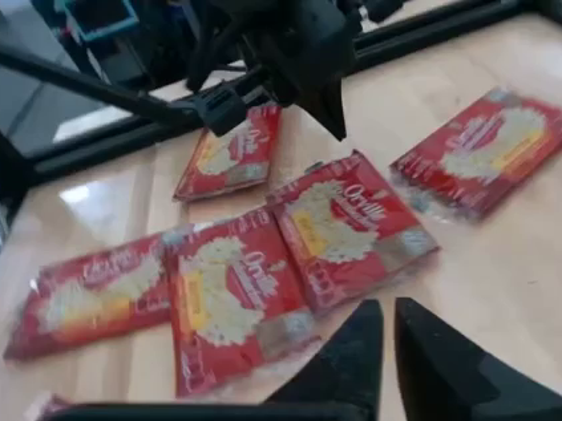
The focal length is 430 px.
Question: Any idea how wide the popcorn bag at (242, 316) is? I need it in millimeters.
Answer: About 99 mm across.

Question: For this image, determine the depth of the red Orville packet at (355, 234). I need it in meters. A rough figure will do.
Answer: The camera is 0.35 m from the red Orville packet at (355, 234).

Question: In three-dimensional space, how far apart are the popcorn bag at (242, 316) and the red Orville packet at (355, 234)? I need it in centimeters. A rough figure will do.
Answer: roughly 11 cm

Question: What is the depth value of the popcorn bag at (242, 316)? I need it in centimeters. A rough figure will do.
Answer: 32 cm or so.

